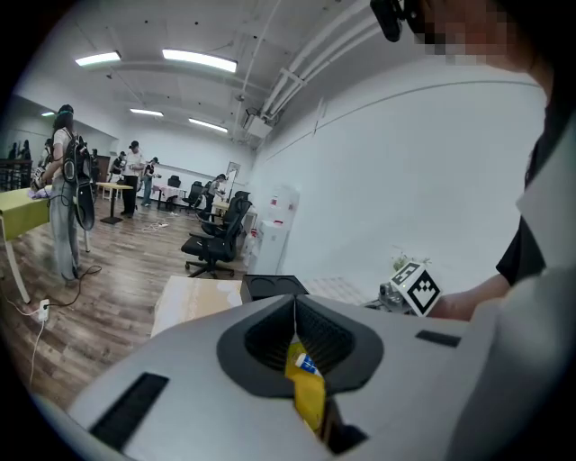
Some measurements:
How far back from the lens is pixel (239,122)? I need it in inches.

The camera is 128.5 inches from pixel (239,122).

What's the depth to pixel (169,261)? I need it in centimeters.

It's about 147.1 centimeters away.

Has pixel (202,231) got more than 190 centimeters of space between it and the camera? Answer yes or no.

yes

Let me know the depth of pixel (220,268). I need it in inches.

I'd estimate 66.4 inches.

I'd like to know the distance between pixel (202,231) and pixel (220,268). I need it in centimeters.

Looks like 170.7 centimeters.

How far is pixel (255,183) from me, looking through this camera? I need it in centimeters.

Looks like 383.7 centimeters.

